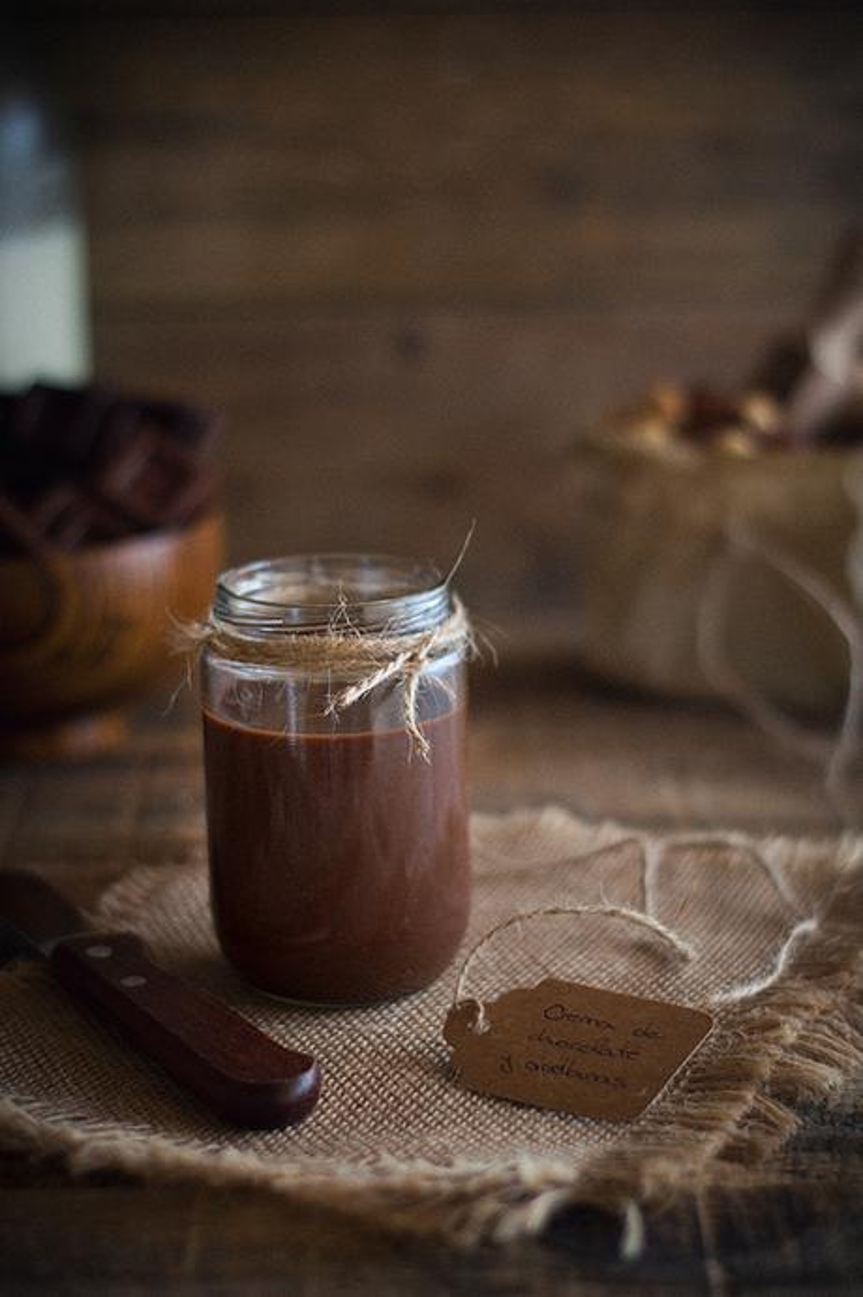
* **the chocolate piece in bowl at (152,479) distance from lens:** 71.0 centimetres
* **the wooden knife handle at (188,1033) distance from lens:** 49.5 centimetres
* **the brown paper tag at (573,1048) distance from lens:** 50.9 centimetres
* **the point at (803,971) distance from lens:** 55.9 centimetres
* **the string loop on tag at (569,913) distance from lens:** 56.0 centimetres
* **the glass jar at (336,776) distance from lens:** 52.1 centimetres
